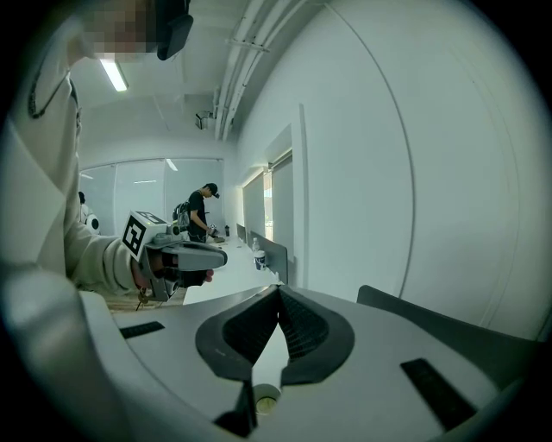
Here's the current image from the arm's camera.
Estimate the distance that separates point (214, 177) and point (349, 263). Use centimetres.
~282.6 centimetres
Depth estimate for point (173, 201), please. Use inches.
The camera is 85.2 inches from point (173, 201).
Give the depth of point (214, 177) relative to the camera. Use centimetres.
250.6 centimetres from the camera.
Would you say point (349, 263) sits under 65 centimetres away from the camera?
yes
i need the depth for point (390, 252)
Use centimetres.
Close to 33.4 centimetres.
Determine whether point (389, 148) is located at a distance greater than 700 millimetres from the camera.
no
